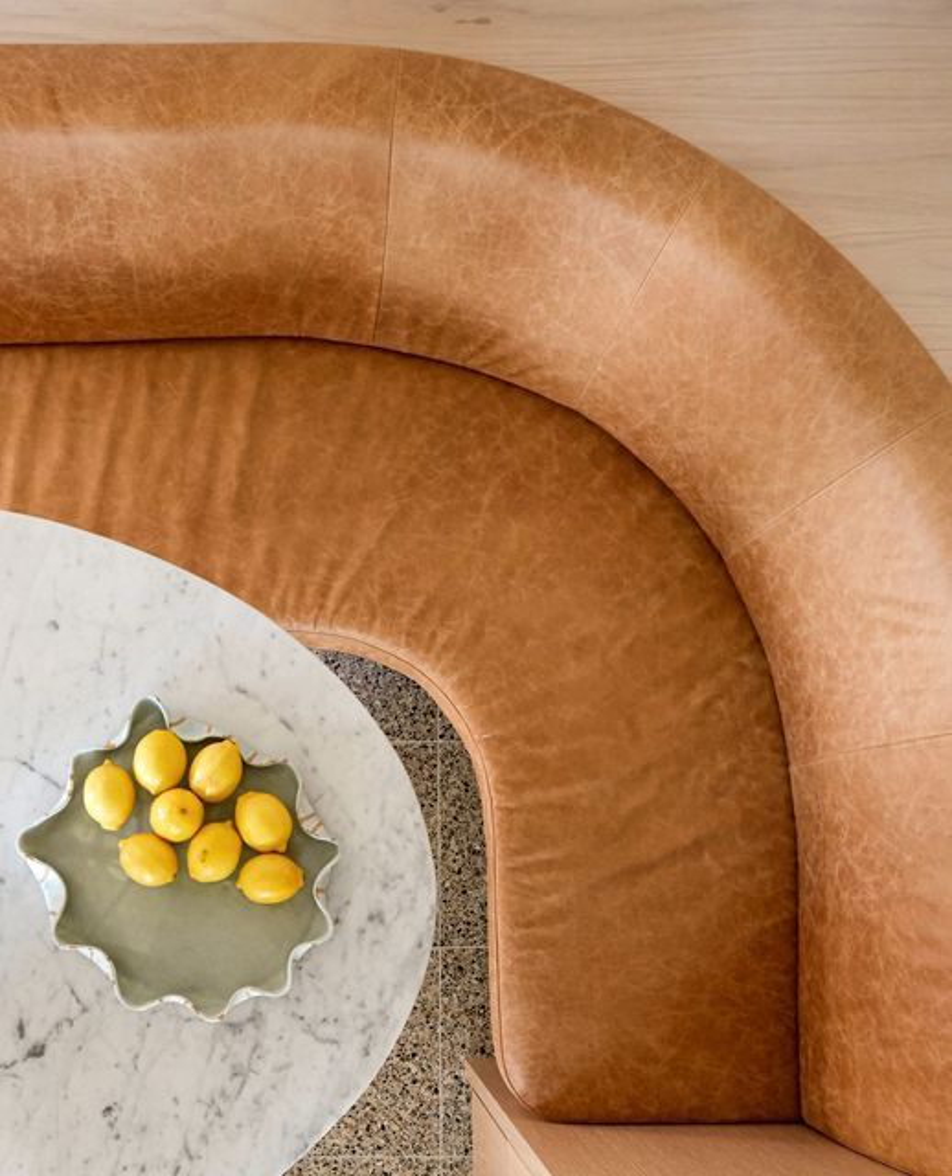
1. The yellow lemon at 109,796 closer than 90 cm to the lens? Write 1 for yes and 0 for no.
0
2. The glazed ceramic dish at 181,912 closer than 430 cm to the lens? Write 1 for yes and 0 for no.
1
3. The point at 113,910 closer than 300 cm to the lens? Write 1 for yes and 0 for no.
1
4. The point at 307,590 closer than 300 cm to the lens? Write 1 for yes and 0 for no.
1
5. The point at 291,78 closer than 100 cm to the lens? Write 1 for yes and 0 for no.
0
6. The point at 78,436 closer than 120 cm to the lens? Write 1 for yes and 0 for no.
0
